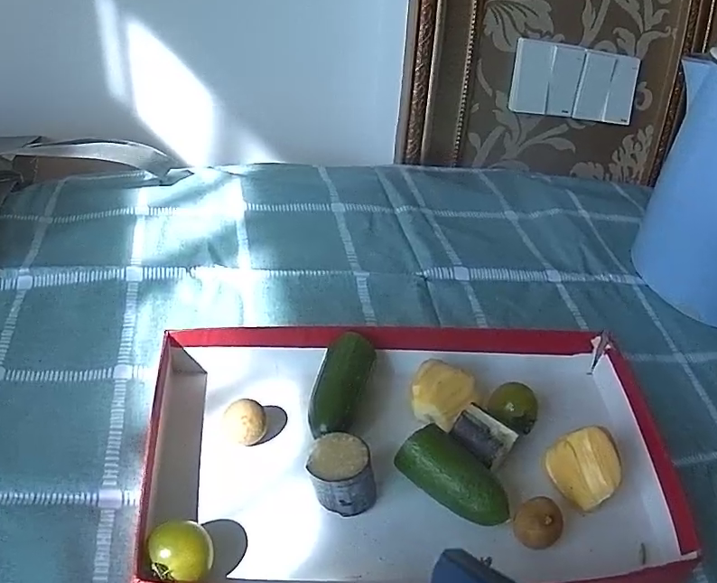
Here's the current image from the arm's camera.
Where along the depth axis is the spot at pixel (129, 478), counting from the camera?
36.3 centimeters
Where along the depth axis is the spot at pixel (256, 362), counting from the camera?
44.1 centimeters
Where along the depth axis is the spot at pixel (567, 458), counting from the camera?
38.8 centimeters
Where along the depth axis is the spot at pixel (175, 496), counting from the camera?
35.4 centimeters
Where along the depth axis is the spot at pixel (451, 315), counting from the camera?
52.5 centimeters
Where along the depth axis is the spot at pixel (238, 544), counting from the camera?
33.7 centimeters
